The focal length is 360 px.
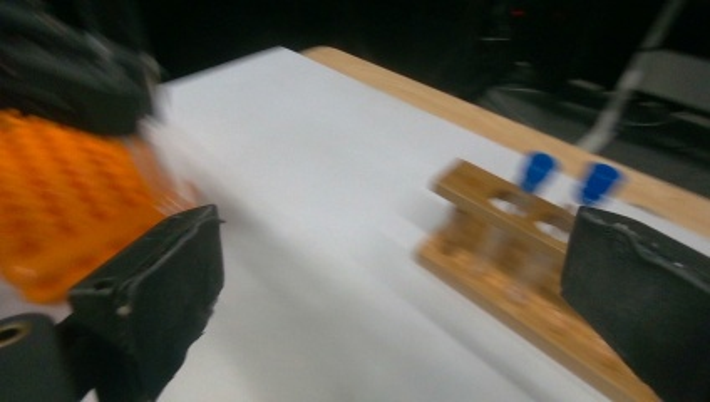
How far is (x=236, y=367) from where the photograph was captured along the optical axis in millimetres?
229

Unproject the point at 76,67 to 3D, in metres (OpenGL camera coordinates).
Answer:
(-0.096, 0.046, -0.124)

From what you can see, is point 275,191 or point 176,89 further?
point 176,89

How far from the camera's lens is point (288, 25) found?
1.341 meters

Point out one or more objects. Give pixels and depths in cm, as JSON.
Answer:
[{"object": "orange rack", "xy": [57, 208], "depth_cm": 26.1}, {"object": "wooden rack", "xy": [518, 252], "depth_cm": 28.1}, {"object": "blue-capped tubes", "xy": [600, 181], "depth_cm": 17.8}]

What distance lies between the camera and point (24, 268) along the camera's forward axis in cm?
22.0

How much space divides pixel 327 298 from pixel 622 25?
2032 mm

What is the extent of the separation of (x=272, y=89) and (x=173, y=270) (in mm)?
468

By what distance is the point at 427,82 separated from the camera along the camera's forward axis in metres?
1.581

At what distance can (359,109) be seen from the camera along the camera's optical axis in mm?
463

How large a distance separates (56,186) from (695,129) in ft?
7.301

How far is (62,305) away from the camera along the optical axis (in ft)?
0.832

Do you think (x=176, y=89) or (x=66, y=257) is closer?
(x=66, y=257)

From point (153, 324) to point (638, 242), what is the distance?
90mm

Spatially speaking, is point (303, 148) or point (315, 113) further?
point (315, 113)

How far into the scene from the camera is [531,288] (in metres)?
0.257

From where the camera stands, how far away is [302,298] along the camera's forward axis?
26.5 centimetres

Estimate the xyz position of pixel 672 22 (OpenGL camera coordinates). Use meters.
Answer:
(1.074, 0.603, -1.219)
